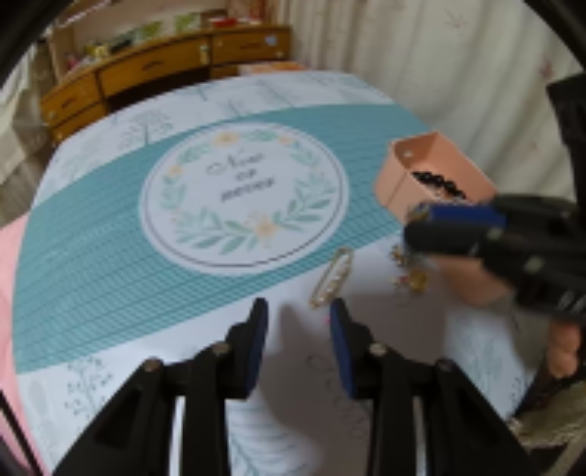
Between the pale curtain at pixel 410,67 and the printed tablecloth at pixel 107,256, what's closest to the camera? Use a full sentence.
Of the two, the pale curtain at pixel 410,67 and the printed tablecloth at pixel 107,256, the one nearest the camera is the printed tablecloth.
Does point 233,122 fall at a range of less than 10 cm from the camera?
no
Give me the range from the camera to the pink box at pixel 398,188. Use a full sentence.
The distance from the camera to the pink box at pixel 398,188 is 18.2 cm.
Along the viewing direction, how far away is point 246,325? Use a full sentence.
From the lens, point 246,325 is about 9.3 cm away.
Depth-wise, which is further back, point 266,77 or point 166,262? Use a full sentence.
In terms of distance to the camera, between point 266,77 and point 166,262 the larger belongs to point 266,77.
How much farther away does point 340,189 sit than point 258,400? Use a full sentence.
Point 340,189 is farther from the camera than point 258,400 by 9.8 cm.
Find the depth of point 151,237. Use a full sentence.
The distance from the camera to point 151,237 is 16.6 cm.
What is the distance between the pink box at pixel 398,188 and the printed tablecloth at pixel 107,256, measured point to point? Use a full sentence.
Going straight from the pink box at pixel 398,188 to the printed tablecloth at pixel 107,256 covers 25.8 cm.
